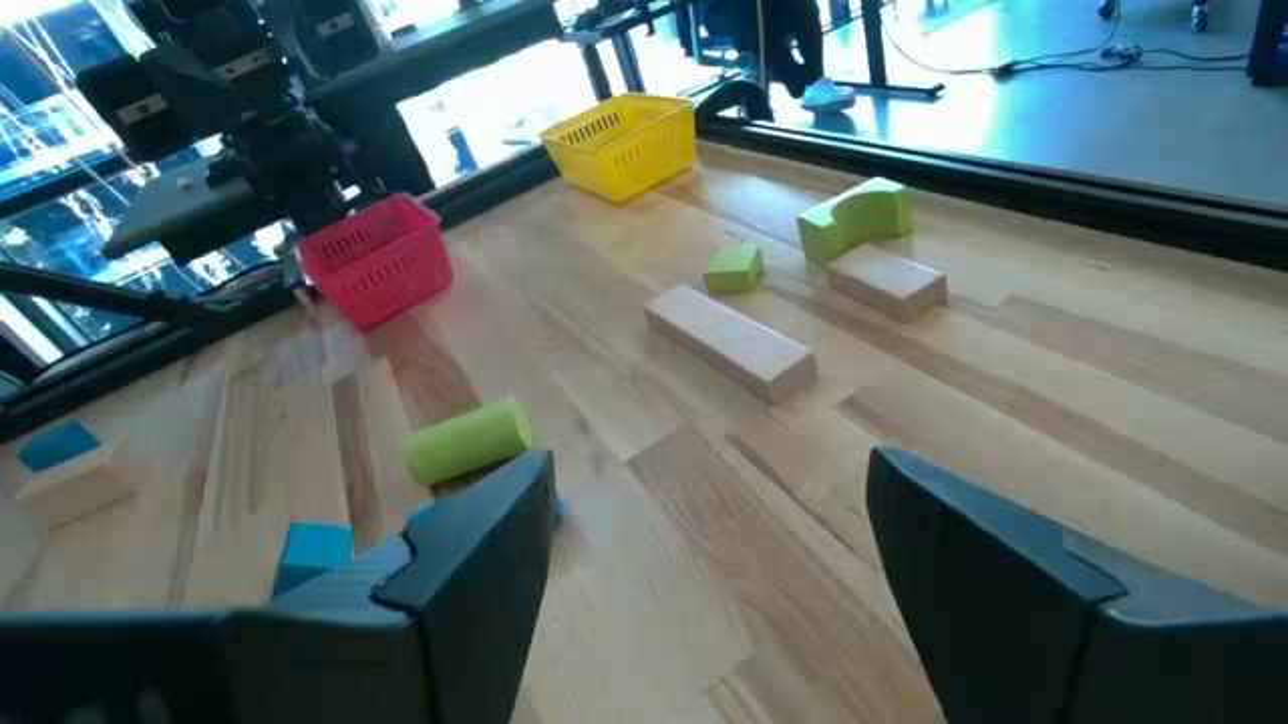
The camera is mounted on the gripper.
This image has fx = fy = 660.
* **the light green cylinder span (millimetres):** 65
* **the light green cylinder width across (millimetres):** 27
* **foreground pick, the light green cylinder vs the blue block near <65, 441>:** light green cylinder
